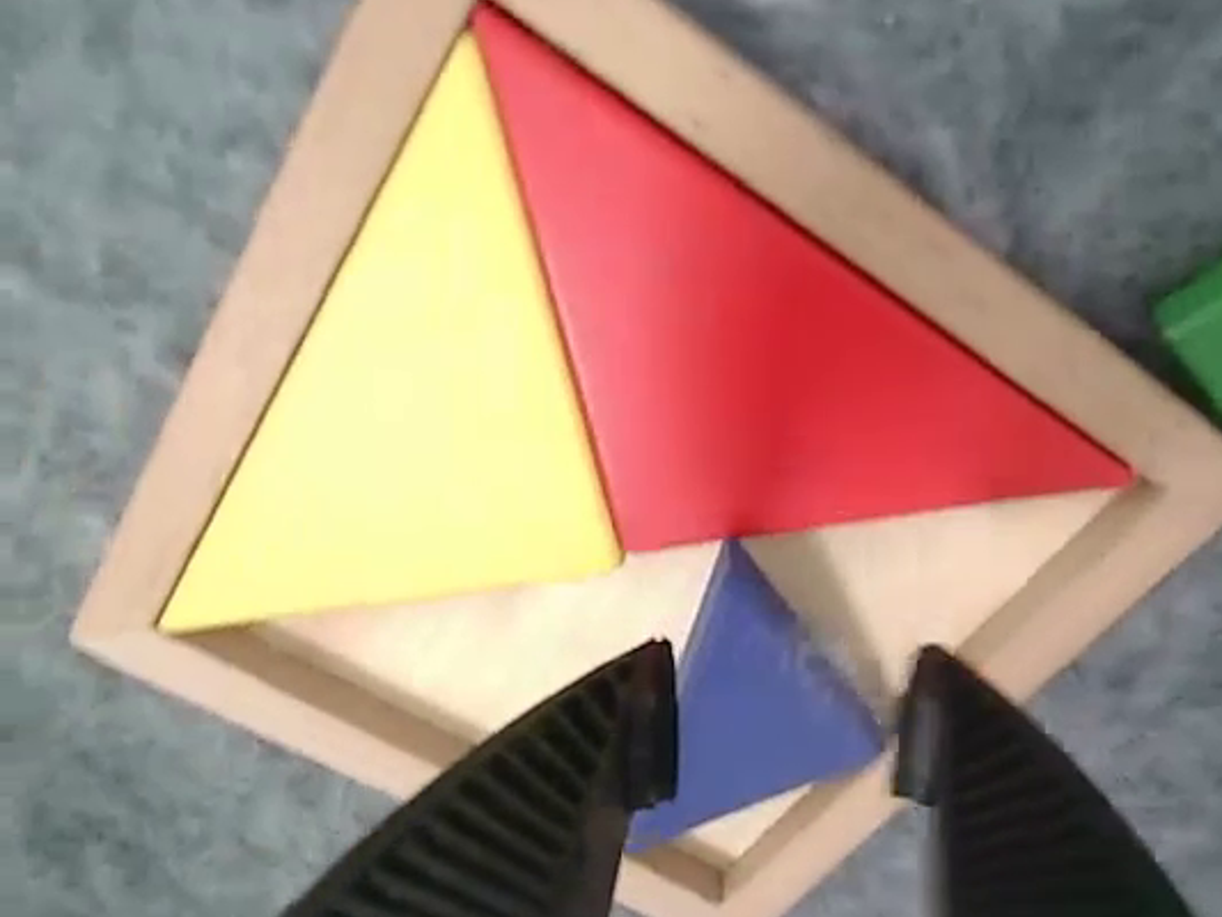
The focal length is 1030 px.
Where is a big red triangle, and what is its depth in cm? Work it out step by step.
Location: (766, 393)
Edge pixels: (612, 502), (808, 236)
Size in the image = √((808 - 612)² + (502 - 236)²) = 330 px
Actual size ≈ 4.3 cm
Depth = focal length × actual size / size in the image = 1030 × 4.3 / 330 = 13.4 cm
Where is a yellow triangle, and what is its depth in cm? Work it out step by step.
Location: (420, 466)
Edge pixels: (311, 329), (596, 476)
Size in the image = √((596 - 311)² + (476 - 329)²) = 321 px
Actual size ≈ 3.9 cm
Depth = focal length × actual size / size in the image = 1030 × 3.9 / 321 = 12.5 cm
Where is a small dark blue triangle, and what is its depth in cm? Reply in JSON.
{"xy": [771, 720], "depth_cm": 15.3}
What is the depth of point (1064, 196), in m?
0.126
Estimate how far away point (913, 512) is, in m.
0.138
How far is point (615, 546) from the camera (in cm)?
14.1
